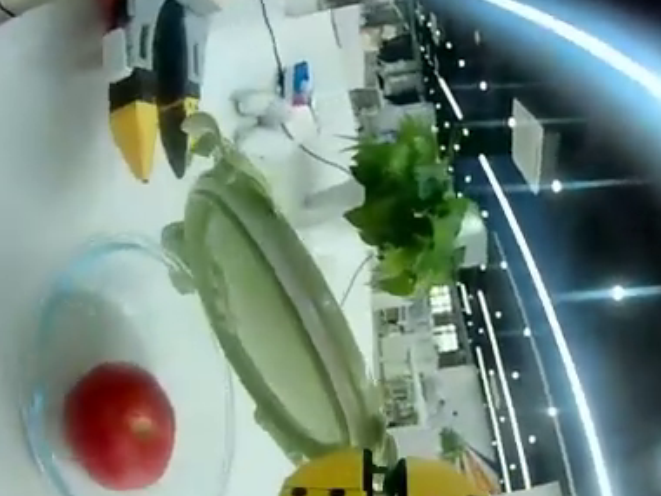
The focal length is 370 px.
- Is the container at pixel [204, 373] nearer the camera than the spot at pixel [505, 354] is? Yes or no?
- Yes
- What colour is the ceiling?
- The ceiling is mostly black.
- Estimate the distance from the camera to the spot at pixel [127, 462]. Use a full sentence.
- The camera depth at the spot at pixel [127, 462] is 5.7 in.
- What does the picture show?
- A tilted view of a white tabletop with a red, tomato-like item in a clear glass dish, a pale green oval frame-like object, a leafy green plant and gripper tips, in a large room with a dark ceiling and bright lights.
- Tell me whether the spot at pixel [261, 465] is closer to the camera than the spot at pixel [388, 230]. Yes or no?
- Yes
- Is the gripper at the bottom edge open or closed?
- It looks nearly closed.
